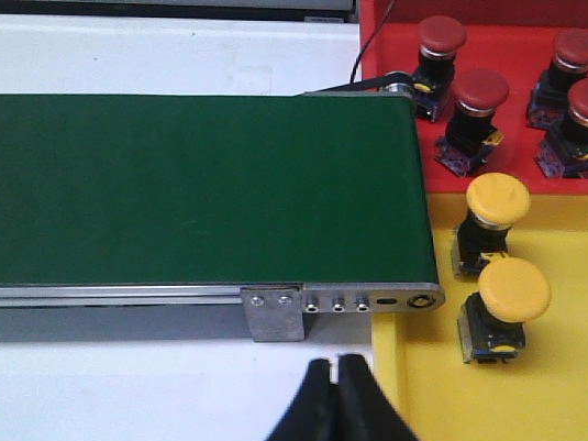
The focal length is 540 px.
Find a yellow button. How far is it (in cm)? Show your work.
Position in the image: (516, 290)
Opposite edges: (482, 300), (546, 279)
Span in the image = sqrt((546 - 482)^2 + (300 - 279)^2) = 67 px
Real span: about 3.6 cm
Depth = focal length * real span / span in the image = 540 * 3.6 / 67 = 29.0 cm
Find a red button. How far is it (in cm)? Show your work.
Position in the image: (442, 33)
Opposite edges: (419, 34), (466, 34)
Span in the image = 466 - 419 = 47 px
Real span: about 3.5 cm
Depth = focal length * real span / span in the image = 540 * 3.5 / 47 = 40.2 cm
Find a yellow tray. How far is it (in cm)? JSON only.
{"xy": [569, 434], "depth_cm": 32.2}
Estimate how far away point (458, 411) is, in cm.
32.8
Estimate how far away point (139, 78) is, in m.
0.487
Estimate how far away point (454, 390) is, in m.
0.335
